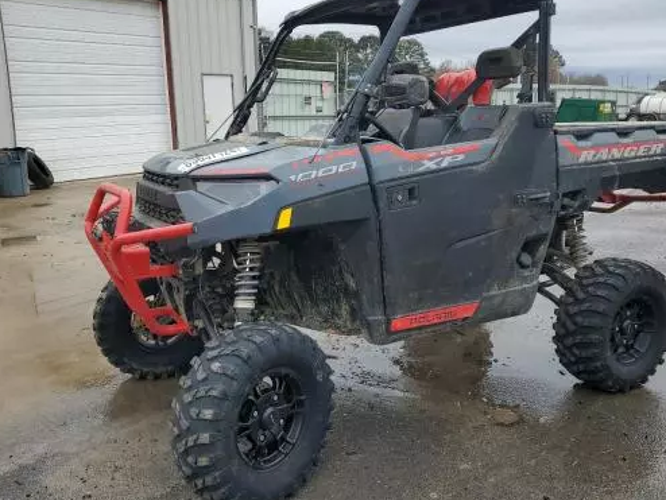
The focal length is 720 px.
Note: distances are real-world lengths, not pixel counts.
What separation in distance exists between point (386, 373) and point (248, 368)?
1886 millimetres

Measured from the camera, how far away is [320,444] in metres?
3.33

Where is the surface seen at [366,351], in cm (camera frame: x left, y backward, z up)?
(-24, -515, -72)

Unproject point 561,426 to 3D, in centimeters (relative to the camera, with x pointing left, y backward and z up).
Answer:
(-124, -389, -96)

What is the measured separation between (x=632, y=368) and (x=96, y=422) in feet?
10.3

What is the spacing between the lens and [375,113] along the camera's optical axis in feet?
11.7

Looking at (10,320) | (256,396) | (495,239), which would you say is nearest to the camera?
(256,396)

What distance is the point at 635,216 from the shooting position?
10473 millimetres

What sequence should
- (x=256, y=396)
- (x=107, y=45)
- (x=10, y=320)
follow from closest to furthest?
1. (x=256, y=396)
2. (x=10, y=320)
3. (x=107, y=45)

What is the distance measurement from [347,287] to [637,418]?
183 centimetres

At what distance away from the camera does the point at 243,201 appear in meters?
3.10

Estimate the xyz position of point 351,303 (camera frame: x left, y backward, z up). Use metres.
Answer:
(-0.09, -3.60, -0.27)

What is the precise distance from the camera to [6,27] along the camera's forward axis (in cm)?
1291

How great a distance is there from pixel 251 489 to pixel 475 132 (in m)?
2.15

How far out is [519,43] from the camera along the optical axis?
421 centimetres

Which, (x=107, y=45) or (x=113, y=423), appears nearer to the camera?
(x=113, y=423)

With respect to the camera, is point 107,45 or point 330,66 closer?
point 330,66

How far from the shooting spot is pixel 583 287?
4190mm

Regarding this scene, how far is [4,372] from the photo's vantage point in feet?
15.7

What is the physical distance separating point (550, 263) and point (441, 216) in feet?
4.29

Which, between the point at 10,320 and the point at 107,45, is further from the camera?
the point at 107,45

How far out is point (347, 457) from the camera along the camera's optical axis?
361 centimetres

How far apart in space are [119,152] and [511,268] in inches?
503
